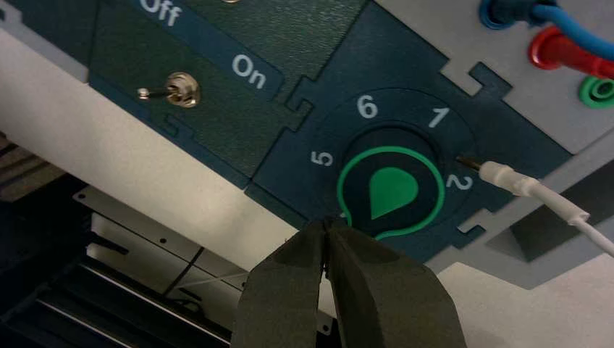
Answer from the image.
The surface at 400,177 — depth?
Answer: 0.119 m.
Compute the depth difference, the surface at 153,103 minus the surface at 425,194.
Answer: 0.035 m.
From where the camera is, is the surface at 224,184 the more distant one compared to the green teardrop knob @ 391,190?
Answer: Yes.
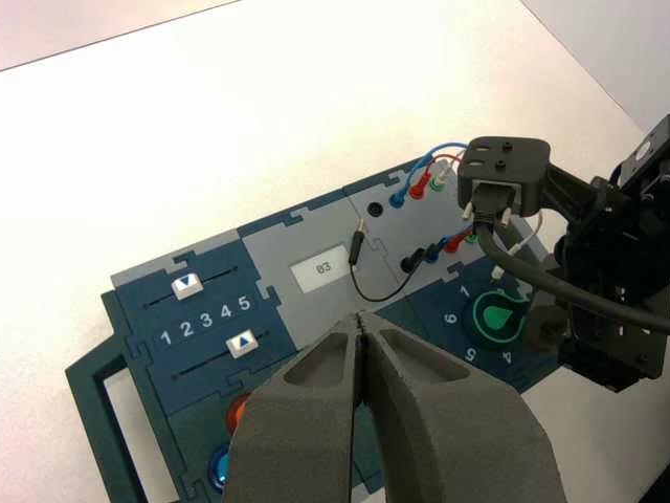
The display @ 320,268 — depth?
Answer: 0.367 m.
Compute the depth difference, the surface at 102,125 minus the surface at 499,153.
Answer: 0.196 m.
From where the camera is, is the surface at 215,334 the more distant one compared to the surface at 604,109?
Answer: No.
